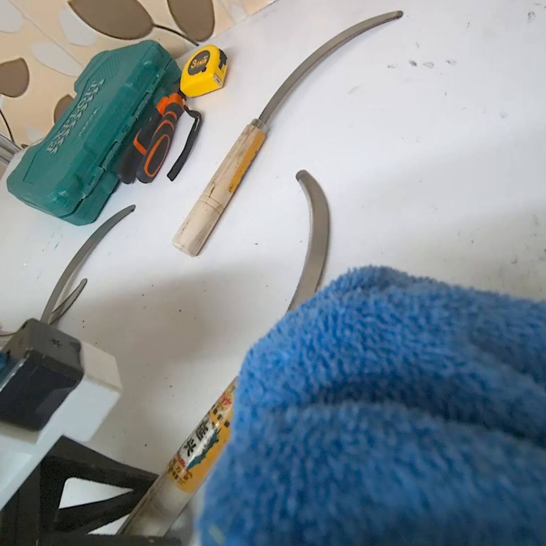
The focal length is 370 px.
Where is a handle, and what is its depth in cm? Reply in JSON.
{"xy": [213, 201], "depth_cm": 33.6}
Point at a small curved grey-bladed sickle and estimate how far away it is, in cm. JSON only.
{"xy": [316, 199], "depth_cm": 29.8}
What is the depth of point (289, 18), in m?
0.453
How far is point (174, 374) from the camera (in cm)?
29.2
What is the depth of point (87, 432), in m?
0.192
